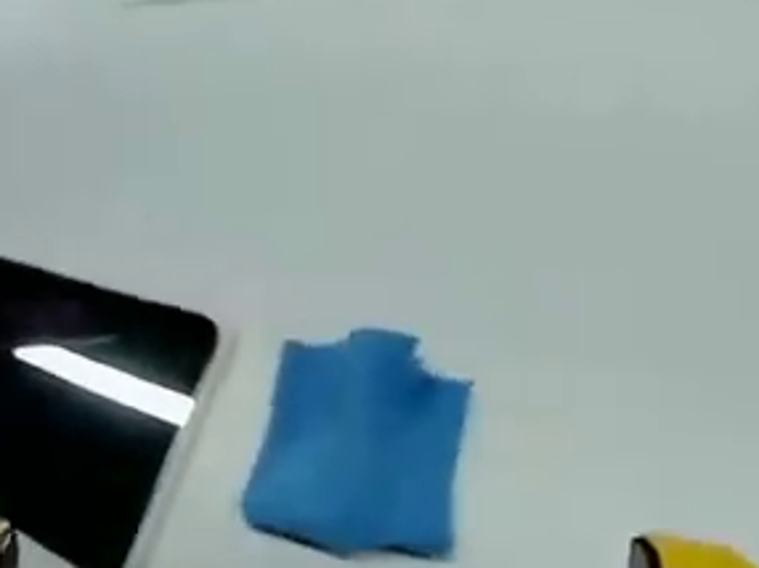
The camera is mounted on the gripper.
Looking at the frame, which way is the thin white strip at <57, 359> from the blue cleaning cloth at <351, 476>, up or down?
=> up
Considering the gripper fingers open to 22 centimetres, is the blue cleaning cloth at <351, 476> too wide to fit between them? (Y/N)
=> N
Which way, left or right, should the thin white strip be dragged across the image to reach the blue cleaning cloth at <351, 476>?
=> right
